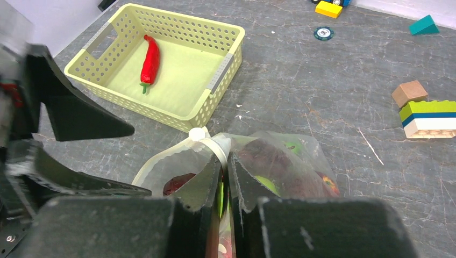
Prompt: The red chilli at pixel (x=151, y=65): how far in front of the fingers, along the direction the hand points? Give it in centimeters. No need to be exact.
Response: 33 cm

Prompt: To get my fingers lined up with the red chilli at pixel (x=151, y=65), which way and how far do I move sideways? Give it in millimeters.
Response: 158 mm left

